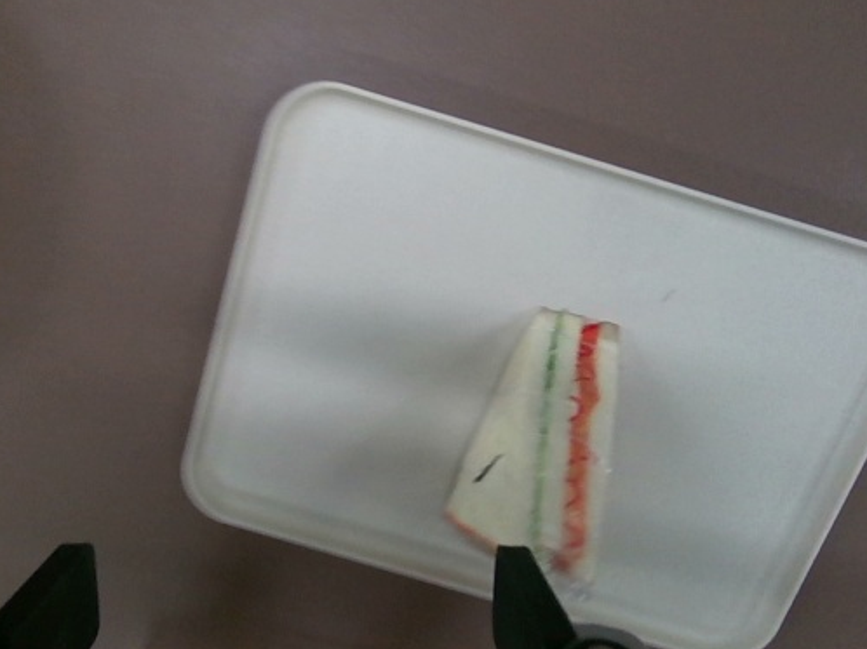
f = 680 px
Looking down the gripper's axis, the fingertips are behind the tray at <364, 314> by 0.238 metres.
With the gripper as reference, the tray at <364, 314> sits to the right.
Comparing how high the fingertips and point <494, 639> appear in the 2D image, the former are higher.
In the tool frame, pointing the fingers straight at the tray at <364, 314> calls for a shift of 0.021 metres right and 0.027 metres up.
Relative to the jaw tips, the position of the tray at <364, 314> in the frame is higher.
